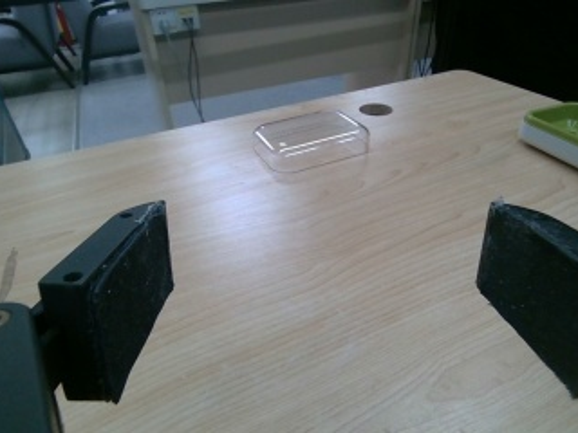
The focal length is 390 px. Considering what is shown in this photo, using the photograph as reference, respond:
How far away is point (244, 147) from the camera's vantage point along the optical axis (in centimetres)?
56.8

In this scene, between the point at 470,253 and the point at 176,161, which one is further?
the point at 176,161

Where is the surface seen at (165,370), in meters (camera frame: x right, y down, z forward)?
(-0.092, 0.114, 0.288)

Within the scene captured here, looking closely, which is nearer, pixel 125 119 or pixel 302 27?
pixel 302 27

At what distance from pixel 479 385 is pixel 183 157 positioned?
17.73 inches

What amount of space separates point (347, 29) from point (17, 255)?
140.3cm

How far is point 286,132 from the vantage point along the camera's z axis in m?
0.589

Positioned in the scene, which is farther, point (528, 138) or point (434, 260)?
point (528, 138)

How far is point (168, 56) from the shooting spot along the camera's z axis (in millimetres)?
1338

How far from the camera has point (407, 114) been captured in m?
0.621

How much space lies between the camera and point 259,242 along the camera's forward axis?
1.307ft

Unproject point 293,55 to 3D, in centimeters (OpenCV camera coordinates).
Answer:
(1.7, -60.5, 146.5)

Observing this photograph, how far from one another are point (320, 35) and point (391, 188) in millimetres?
1189

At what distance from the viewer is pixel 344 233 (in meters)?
0.400

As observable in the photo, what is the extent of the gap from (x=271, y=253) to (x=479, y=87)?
538 millimetres

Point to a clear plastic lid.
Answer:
(313,138)

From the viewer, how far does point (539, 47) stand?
107.1cm

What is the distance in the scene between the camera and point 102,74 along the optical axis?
298.4 cm
